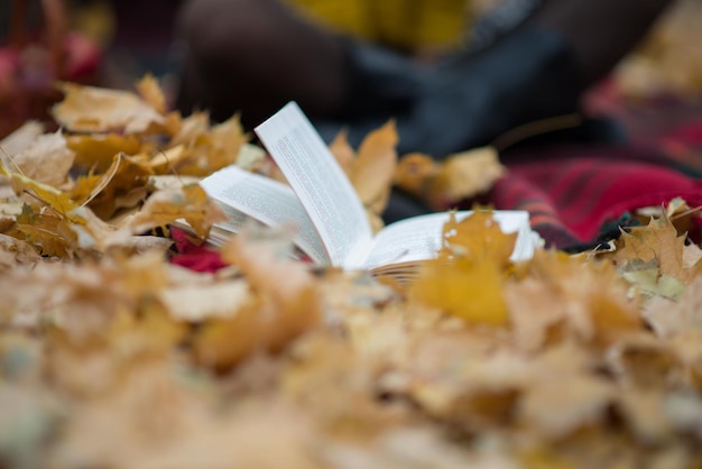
- Can I get the width of the black boot at (474,94)? A rough figure will do. Write numbers in words.
- four inches
- Let's figure out how wide the dry maple leaf at (271,303) is. A rough figure will do. Write numbers in words.
- three inches
- So how long's the open book at (332,207)? A rough figure will do. Write numbers in words.
- nine inches
- What distance is the open book at (332,207) from the camera at? A rough figure will do. Write numbers in words.
- thirty-one inches
- Please report the distance between the lens and the fallen leaf at (376,167). A rough figure will do. Write numbers in words.
- thirty-six inches
